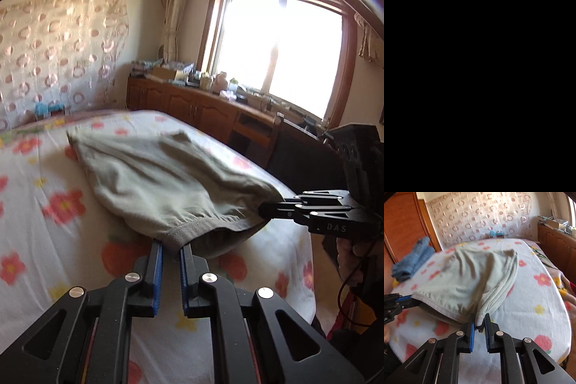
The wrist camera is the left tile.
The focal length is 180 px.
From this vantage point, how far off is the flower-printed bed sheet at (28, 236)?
Close to 12.6 cm.
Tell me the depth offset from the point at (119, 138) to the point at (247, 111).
87.3 cm more distance.
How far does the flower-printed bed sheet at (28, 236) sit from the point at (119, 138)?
approx 20.9 cm
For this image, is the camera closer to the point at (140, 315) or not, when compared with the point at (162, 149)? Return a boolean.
true
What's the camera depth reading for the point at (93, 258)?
Its depth is about 13.9 cm.
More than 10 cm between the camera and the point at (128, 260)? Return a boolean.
true
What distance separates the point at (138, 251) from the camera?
15.9 cm or so.
